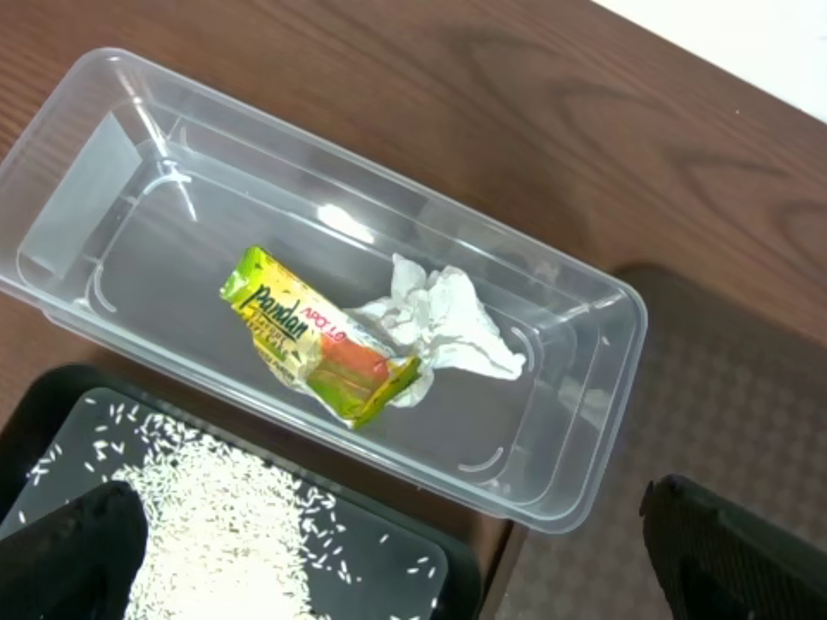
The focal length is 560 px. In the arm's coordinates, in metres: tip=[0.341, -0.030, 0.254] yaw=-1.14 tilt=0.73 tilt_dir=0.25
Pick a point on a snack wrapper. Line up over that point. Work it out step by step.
Snack wrapper: pixel (326, 359)
Where the gripper would land: (317, 471)
Error right in the image: about 0.001 m
Error up in the image: about 0.065 m
Image right, in the arm's axes = (cos(yaw), sin(yaw)) = (cos(-1.14), sin(-1.14)) = (0.418, -0.909)
Image up, in the arm's axes = (-sin(yaw), cos(yaw)) = (0.909, 0.418)
Move = error right * image right + error up * image up = 0.001 * (0.418, -0.909) + 0.065 * (0.909, 0.418) = (0.060, 0.026) m
Goal = tip + move = (0.341, -0.030) + (0.060, 0.026) = (0.401, -0.004) m
Length of the move = sqrt(0.060^2 + 0.026^2) = 0.065 m
Already lined up (within 0.02 m)? 0.065 >= 0.02, so no
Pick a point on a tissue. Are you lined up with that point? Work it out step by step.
Tissue: pixel (433, 321)
Where the gripper would land: (317, 471)
Error right in the image: about 0.064 m
Error up in the image: about 0.089 m
Image right, in the arm's axes = (cos(yaw), sin(yaw)) = (cos(-1.14), sin(-1.14)) = (0.418, -0.909)
Image up, in the arm's axes = (-sin(yaw), cos(yaw)) = (0.909, 0.418)
Move = error right * image right + error up * image up = 0.064 * (0.418, -0.909) + 0.089 * (0.909, 0.418) = (0.108, -0.021) m
Goal = tip + move = (0.341, -0.030) + (0.108, -0.021) = (0.449, -0.051) m
Length of the move = sqrt(0.108^2 + (-0.021)^2) = 0.110 m
Lined up (within 0.02 m)? 0.110 >= 0.02, so no
